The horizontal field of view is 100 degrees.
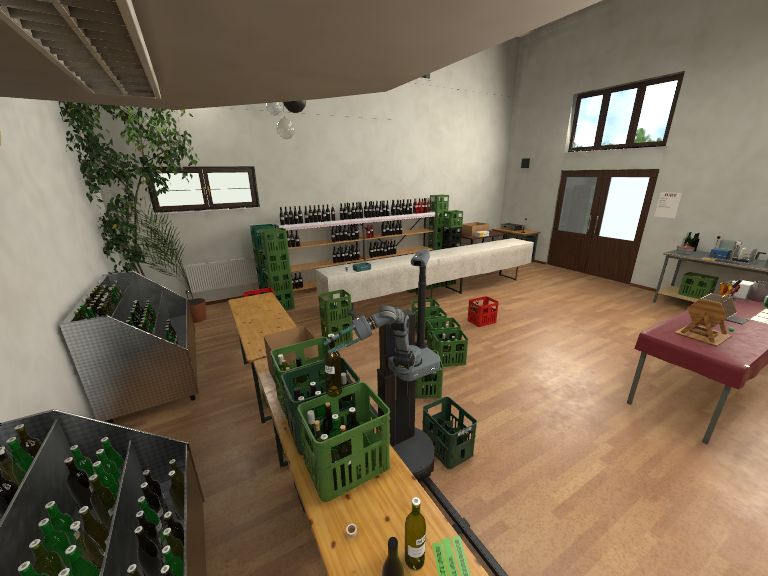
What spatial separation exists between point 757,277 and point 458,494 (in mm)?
5896

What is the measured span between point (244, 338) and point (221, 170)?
364.3 cm

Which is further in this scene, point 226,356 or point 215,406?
point 226,356

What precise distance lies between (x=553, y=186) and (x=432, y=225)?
2.869m

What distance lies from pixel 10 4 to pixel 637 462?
3914 mm

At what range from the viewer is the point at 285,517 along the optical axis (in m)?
2.128

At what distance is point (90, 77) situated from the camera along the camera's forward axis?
134.2cm

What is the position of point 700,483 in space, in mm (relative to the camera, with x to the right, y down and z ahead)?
(2281, 1409, 2319)

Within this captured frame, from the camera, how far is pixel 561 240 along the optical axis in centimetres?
735.2

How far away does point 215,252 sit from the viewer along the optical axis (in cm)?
545.9

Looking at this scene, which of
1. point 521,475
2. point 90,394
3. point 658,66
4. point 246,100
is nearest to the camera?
point 246,100

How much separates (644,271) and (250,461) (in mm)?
7107

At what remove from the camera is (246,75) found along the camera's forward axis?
159.2 cm

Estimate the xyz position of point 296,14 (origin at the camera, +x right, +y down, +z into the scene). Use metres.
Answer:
(-0.269, -0.842, 0.991)

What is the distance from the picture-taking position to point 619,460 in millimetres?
2512

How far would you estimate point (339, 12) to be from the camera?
98.2 cm

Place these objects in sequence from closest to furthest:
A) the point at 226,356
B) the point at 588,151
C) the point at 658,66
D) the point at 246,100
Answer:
the point at 246,100 → the point at 226,356 → the point at 658,66 → the point at 588,151

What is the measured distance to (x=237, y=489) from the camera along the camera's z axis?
2322 mm

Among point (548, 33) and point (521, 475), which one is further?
point (548, 33)

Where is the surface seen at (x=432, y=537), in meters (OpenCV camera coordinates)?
(0.192, 0.988, 1.275)

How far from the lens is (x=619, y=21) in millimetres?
5700

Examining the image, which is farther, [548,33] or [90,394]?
[548,33]

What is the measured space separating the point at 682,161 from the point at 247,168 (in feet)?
23.757
